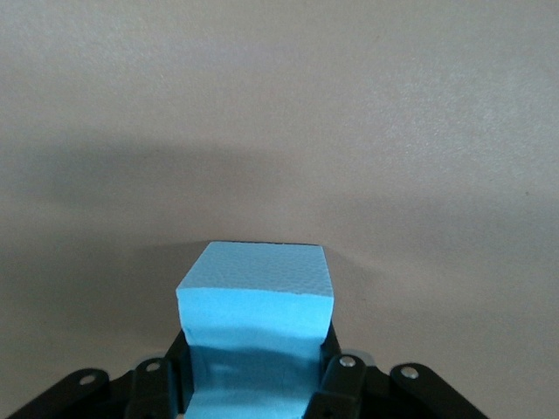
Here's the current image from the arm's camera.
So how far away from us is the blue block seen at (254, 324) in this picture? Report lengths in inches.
Looks like 5.0 in.
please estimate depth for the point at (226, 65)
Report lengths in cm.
16.5 cm or so.
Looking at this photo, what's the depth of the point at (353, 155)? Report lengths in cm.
Looks like 17.1 cm.
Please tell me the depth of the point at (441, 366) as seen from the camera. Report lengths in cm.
It's 19.2 cm away.
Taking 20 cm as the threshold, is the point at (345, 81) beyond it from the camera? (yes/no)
No.
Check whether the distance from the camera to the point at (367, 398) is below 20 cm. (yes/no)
Yes.
